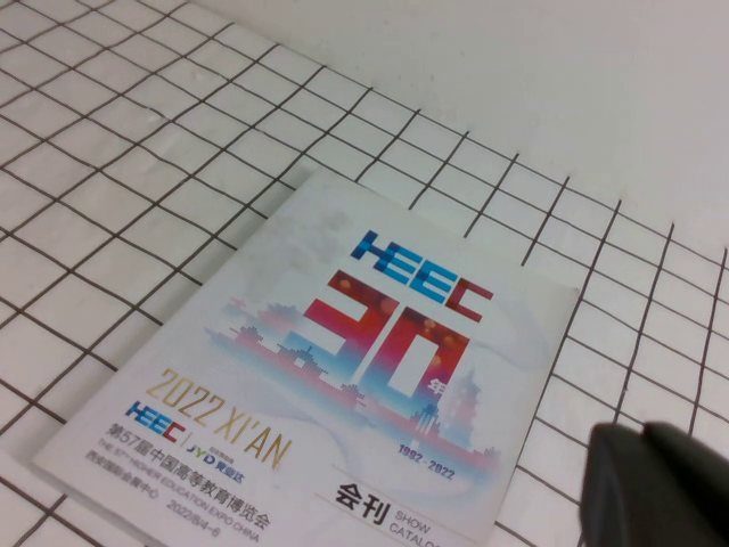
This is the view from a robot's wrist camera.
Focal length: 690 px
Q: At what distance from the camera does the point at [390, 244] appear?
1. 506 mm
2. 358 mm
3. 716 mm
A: 1.
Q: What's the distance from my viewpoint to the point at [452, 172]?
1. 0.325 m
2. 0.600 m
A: 2.
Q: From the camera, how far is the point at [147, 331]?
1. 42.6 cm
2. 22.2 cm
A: 1.
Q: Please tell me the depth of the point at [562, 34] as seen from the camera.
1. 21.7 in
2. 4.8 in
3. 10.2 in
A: 1.
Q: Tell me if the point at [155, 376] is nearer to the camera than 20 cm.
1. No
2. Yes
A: 1.
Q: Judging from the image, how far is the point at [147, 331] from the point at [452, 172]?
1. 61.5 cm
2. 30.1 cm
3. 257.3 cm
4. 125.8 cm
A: 2.
